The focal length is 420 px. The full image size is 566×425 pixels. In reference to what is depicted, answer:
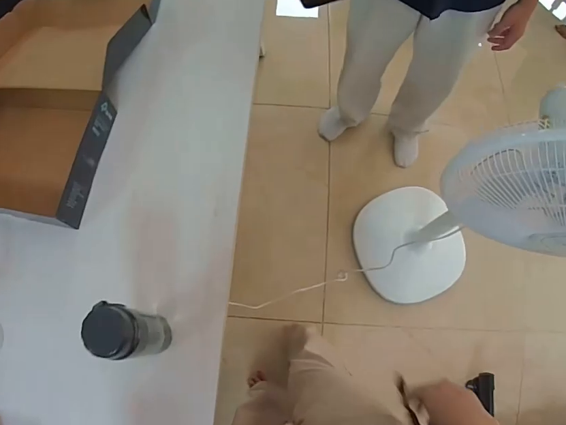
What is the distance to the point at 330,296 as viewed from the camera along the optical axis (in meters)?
1.362

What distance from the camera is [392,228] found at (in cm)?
136.7

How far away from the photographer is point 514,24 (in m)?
0.803

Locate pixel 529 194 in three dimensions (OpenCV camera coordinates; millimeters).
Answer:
(365, -40, 541)

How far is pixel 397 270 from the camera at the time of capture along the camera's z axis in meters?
1.373

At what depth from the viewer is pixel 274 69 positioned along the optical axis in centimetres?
173.0

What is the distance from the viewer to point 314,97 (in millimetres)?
1607

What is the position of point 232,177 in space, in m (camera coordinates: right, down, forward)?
(-0.081, -0.057, 0.672)

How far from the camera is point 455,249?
1.386 meters

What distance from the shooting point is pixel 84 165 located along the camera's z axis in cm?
62.8

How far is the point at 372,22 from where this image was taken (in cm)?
98.4

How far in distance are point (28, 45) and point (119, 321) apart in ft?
2.152

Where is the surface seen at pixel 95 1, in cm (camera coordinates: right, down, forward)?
(-40.3, -49.2, 78.9)
